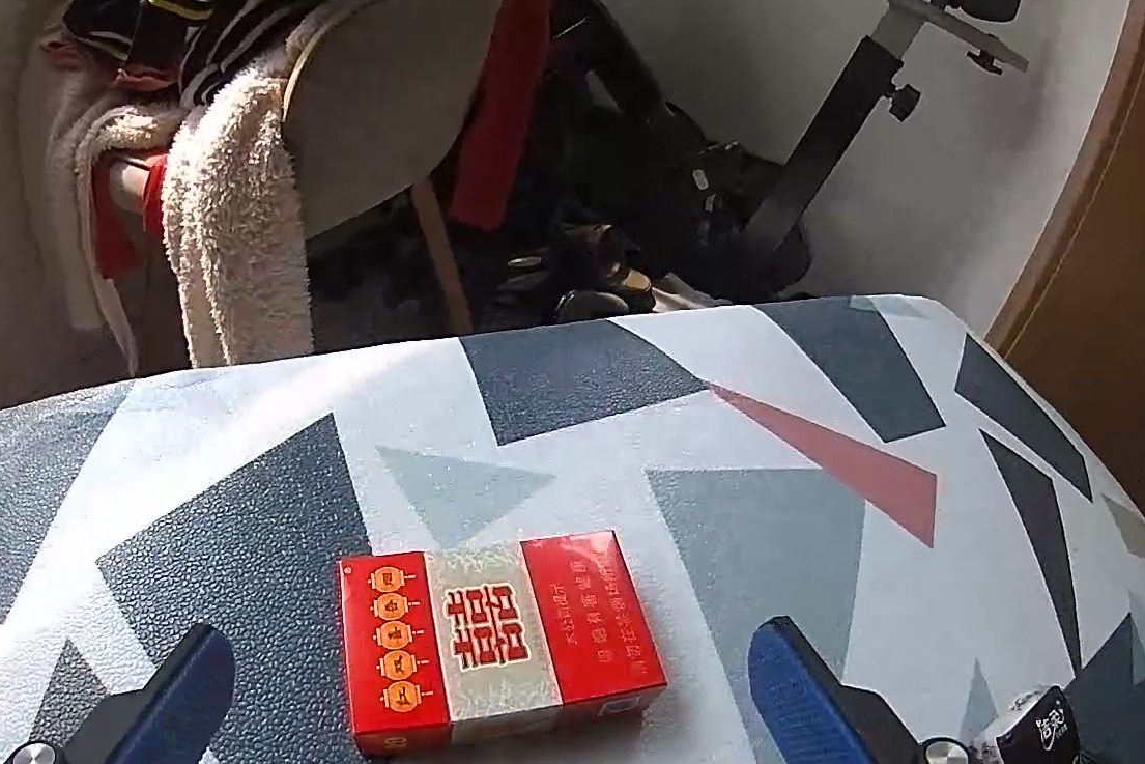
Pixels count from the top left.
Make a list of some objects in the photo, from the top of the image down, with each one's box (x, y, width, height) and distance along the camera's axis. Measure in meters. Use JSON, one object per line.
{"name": "red garment", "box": [91, 154, 50, 126], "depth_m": 0.643}
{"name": "red cigarette box", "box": [340, 532, 326, 223], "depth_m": 0.170}

